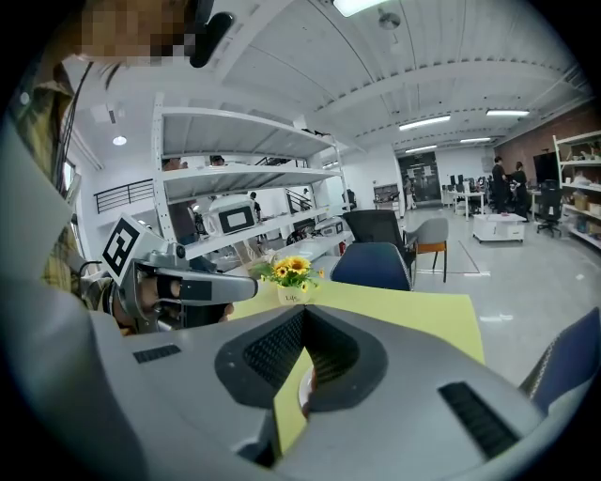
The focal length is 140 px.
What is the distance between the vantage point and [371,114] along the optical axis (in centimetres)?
238.1

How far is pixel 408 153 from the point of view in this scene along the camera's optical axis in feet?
14.482

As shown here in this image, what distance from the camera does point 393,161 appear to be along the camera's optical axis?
13.249 ft

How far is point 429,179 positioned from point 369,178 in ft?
8.411

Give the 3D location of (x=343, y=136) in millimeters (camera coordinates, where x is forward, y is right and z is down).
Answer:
(3114, 973, -2518)

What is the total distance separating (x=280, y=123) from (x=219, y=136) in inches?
21.44

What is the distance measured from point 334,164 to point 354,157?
0.796 metres

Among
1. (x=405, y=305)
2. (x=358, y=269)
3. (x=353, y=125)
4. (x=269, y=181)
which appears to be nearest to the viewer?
(x=405, y=305)

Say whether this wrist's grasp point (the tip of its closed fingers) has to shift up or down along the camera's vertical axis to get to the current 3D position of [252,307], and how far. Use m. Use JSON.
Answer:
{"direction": "down", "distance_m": 0.241}

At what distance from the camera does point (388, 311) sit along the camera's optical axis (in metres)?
0.353

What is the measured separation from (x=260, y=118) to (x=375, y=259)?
1320mm

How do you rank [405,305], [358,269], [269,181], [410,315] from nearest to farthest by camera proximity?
[410,315]
[405,305]
[358,269]
[269,181]

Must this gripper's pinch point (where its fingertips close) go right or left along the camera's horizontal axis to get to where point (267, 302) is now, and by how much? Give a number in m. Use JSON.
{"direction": "left", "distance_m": 0.149}

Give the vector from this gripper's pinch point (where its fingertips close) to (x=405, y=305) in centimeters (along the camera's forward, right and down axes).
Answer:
(24.3, 31.2, 16.3)

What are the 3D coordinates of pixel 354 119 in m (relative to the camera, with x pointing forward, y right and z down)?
(2.642, 1.148, -2.686)

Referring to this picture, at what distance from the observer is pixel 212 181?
0.878m

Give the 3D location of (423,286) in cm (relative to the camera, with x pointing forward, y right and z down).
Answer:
(133.7, 142.2, 61.1)

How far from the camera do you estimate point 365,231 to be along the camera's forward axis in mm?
1173

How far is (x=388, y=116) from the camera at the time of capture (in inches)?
96.98

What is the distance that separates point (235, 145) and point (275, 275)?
140.2 centimetres

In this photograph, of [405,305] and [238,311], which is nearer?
[405,305]

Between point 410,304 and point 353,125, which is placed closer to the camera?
point 410,304

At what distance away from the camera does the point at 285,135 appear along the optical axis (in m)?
1.250

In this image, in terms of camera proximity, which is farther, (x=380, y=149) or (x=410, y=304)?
(x=380, y=149)

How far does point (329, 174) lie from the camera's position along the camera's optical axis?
1.594 meters

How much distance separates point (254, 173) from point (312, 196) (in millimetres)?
1490

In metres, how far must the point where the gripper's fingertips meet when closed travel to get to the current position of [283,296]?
0.423
